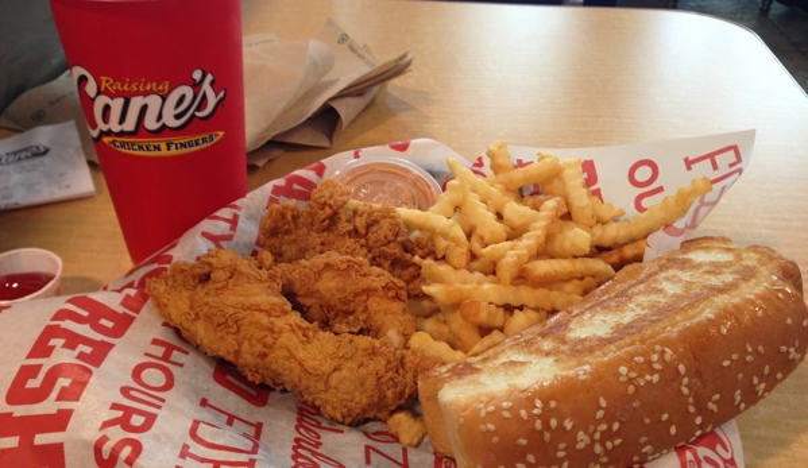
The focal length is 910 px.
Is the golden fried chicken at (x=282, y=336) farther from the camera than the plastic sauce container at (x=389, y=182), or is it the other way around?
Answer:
plastic sauce container
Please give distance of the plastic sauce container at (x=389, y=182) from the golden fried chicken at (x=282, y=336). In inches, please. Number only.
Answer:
6.2
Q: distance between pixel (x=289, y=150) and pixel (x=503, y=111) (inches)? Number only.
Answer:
6.5
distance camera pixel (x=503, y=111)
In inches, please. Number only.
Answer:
25.9
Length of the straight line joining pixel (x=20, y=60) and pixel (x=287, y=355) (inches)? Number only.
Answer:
13.7
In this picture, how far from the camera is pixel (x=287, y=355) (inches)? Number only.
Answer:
15.4
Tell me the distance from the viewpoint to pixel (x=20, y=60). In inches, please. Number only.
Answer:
24.0
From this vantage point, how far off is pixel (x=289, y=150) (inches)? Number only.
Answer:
23.3
